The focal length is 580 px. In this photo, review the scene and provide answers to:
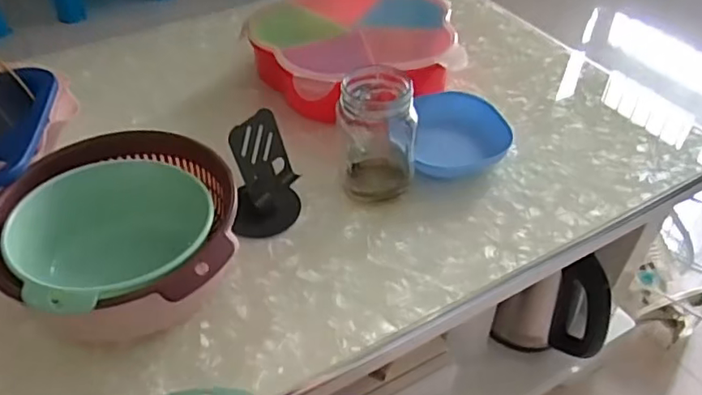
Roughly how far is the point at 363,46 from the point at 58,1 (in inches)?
58.53

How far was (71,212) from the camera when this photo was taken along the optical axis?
51.8cm

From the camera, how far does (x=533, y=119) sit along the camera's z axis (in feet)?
2.361

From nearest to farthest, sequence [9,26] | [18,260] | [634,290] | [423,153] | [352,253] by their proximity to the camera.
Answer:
[18,260], [352,253], [423,153], [634,290], [9,26]

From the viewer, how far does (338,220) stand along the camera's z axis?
60.7 cm

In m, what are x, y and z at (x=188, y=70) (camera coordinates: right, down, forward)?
(-0.229, -0.178, 0.818)

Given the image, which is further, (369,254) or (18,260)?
(369,254)

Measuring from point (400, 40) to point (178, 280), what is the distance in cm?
43.9

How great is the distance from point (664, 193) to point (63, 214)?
1.989ft

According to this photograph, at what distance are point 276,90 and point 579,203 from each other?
398mm

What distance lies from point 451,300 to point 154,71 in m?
0.526

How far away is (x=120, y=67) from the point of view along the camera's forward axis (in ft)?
2.599

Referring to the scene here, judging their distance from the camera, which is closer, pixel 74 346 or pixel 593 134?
pixel 74 346

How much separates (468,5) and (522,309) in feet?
1.616

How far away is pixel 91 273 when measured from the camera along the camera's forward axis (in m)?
0.529

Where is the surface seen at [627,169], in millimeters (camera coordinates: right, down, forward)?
(315, -32, 662)

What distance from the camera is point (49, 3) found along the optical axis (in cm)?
185.1

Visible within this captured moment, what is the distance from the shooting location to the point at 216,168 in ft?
1.753

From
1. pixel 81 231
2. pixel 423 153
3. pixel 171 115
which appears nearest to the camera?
pixel 81 231

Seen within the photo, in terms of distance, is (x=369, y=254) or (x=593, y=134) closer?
(x=369, y=254)

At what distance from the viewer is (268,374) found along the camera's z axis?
0.476 m

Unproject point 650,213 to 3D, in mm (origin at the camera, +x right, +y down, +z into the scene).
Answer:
(328, 17, 636)

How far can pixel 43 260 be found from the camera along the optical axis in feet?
1.645
